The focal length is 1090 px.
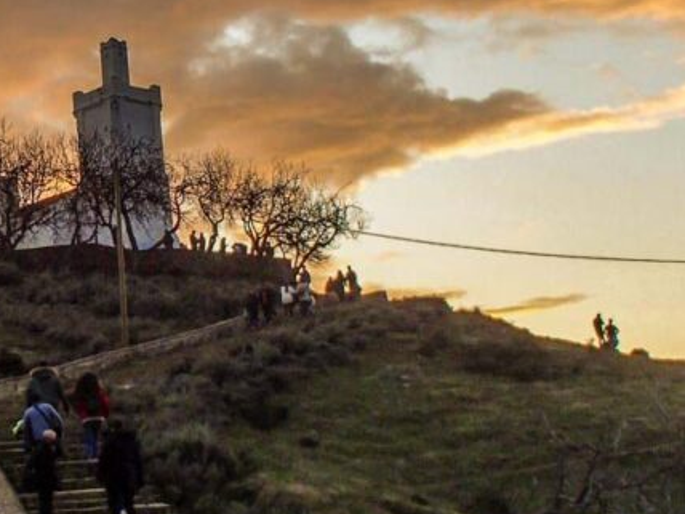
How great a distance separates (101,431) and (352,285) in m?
40.1

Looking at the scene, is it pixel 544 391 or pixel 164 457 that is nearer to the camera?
pixel 164 457

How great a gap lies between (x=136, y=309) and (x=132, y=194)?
13.4 meters

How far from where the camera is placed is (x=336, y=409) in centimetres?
2892

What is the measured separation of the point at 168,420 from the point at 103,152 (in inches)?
1573

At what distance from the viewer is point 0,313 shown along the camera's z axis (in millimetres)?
44717

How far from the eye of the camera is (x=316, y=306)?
45.6 m

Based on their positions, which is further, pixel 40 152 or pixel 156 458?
pixel 40 152

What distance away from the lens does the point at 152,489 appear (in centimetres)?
1776

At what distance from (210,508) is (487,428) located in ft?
39.0

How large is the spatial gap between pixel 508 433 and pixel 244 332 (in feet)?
48.8

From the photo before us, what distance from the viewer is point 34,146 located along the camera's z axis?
203 feet

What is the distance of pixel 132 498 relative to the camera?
518 inches

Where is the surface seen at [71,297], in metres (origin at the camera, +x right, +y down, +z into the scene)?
(-12.42, 1.86, 48.85)

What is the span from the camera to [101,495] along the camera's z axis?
16.0 m

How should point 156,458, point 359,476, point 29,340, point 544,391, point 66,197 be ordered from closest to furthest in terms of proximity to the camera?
point 156,458 → point 359,476 → point 544,391 → point 29,340 → point 66,197

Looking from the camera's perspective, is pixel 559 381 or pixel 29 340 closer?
pixel 559 381

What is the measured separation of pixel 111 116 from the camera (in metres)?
61.9

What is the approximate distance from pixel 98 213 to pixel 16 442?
37.8 m

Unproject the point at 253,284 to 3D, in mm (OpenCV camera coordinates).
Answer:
(-4930, 1503, 60006)

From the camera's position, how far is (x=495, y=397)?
3011 cm

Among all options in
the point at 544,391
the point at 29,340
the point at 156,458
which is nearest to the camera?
the point at 156,458

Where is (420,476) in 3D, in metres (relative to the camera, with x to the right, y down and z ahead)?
(1.55, 4.58, 23.45)
